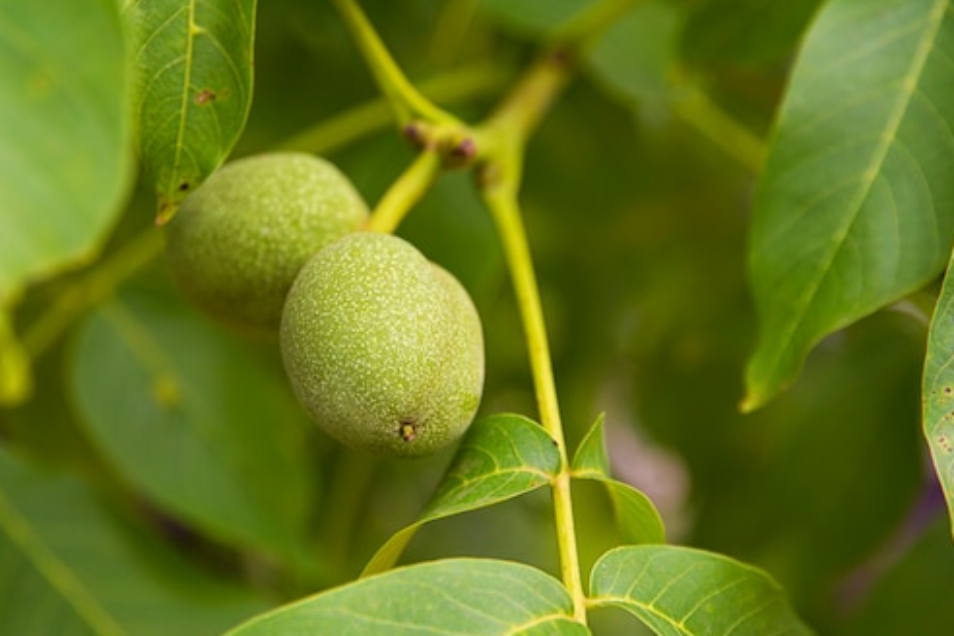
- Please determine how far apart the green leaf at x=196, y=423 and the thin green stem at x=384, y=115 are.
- 9.2 centimetres
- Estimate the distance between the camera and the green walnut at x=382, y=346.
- 38.6 centimetres
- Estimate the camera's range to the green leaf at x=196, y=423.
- 49.3 centimetres
